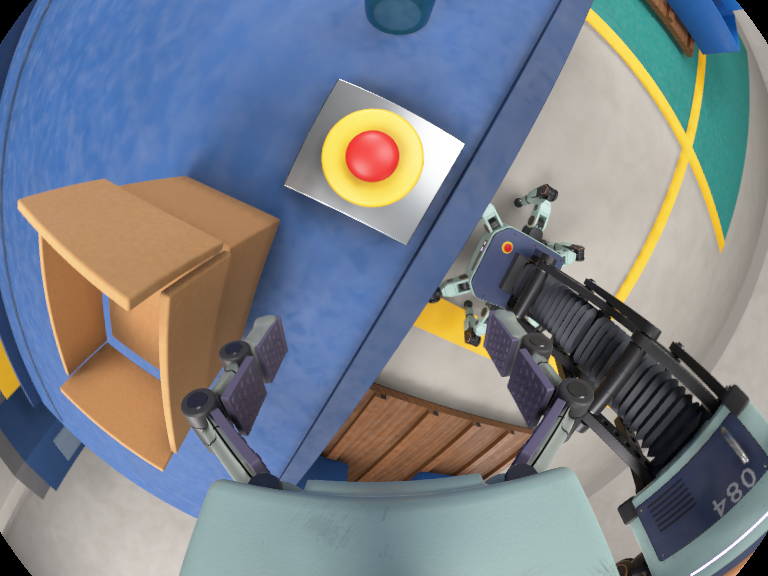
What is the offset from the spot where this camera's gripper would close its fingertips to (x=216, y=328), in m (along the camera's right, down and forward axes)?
(-0.167, 0.018, 0.098)

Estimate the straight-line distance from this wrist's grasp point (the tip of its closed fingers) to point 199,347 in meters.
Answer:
0.164

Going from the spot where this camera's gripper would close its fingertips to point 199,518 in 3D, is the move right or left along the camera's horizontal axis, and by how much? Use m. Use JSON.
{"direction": "left", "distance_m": 0.036}

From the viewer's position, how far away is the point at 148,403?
8.15 inches

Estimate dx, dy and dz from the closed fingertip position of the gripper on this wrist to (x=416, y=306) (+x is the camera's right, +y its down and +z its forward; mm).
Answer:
(40, 1, 208)

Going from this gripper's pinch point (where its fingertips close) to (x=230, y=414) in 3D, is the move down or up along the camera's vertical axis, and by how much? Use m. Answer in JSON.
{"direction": "down", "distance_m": 0.023}

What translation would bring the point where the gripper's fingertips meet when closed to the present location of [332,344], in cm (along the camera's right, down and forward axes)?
(-7.5, 5.9, 24.7)

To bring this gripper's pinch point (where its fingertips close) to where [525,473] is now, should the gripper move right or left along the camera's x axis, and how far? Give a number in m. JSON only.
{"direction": "right", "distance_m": 0.029}

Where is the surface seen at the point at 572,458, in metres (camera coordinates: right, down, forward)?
(2.245, 2.030, 2.273)

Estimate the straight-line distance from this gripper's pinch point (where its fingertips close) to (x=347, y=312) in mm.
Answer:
232

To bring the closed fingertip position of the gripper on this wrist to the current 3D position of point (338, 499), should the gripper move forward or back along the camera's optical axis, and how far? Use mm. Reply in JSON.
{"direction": "back", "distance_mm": 99}

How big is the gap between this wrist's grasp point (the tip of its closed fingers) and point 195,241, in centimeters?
14.1

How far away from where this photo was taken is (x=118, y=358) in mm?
217

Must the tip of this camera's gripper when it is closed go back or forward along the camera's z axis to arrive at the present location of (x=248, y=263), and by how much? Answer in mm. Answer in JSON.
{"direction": "forward", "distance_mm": 122}

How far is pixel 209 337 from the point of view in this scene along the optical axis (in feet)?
0.677

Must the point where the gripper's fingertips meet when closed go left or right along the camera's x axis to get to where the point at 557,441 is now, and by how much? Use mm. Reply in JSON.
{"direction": "right", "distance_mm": 54}

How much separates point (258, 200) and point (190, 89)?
0.199m

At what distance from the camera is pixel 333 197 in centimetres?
27.1

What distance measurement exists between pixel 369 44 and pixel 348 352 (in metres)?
0.411

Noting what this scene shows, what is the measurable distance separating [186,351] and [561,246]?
1.380m
